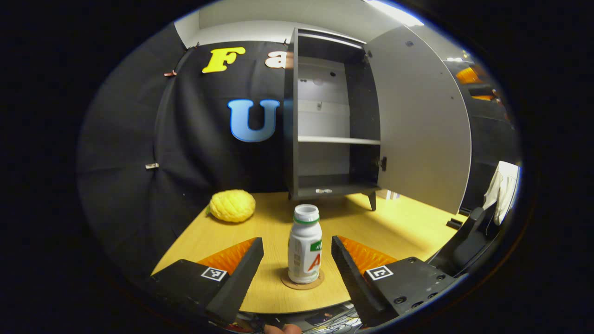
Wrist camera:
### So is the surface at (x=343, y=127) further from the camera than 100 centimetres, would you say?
No

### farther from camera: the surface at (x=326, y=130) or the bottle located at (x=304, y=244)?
The surface at (x=326, y=130)

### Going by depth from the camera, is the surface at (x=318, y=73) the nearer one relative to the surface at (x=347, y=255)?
No

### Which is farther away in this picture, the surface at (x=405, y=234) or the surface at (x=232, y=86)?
The surface at (x=232, y=86)

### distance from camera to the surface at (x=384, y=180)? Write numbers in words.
Fifty centimetres

